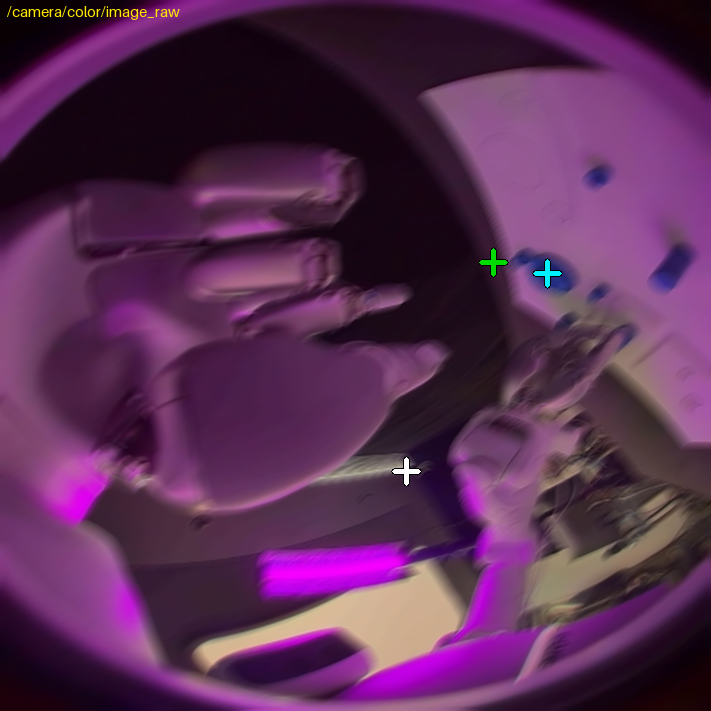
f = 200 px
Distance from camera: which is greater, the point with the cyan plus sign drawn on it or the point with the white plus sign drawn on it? the point with the white plus sign drawn on it
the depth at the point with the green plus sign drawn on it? 0.36 m
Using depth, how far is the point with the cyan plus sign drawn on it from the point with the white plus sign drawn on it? 2.77 m
